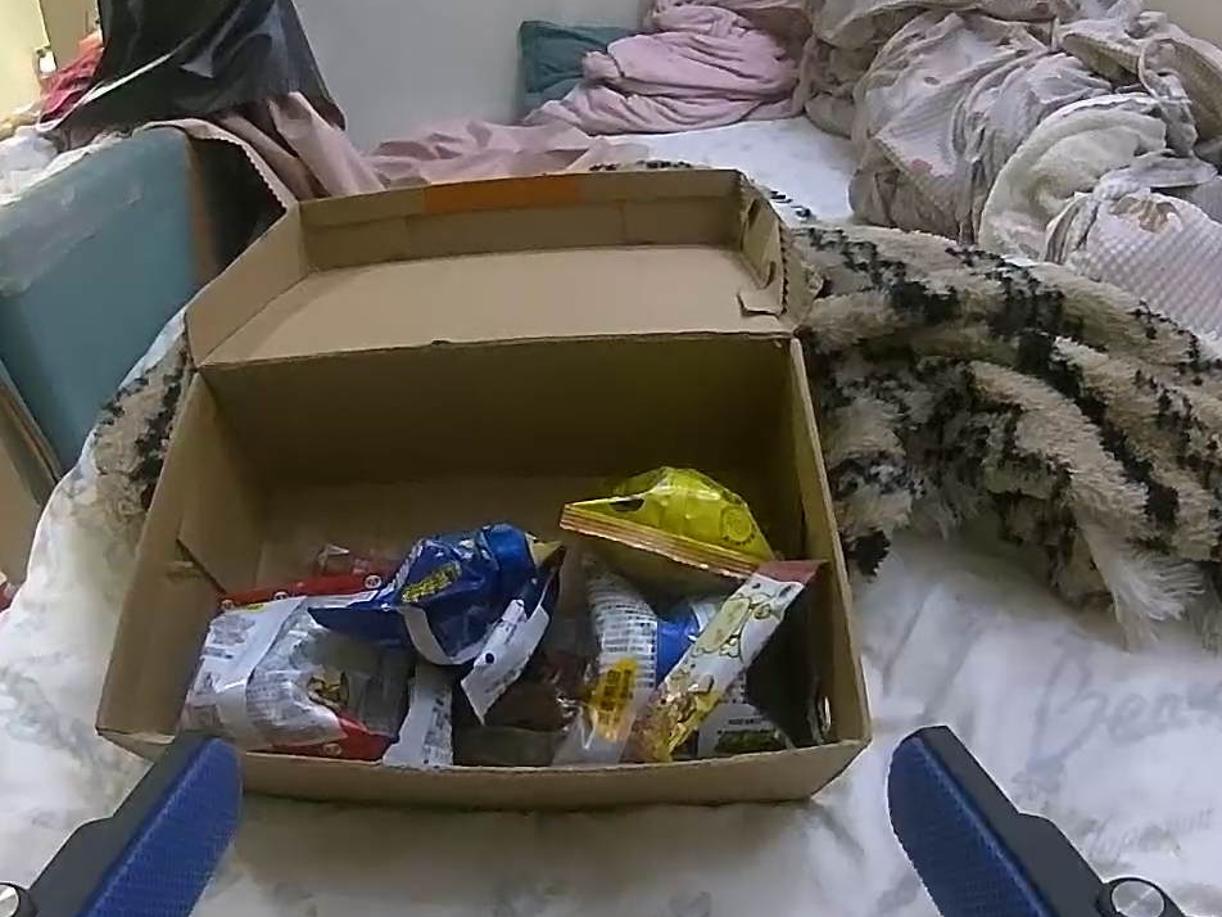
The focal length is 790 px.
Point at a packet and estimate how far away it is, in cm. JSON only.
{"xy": [670, 529], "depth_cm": 31.6}
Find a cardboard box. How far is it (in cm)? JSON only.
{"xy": [492, 349], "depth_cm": 33.8}
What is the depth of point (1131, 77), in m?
0.571
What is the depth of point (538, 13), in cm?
140.7
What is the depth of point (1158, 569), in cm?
30.9
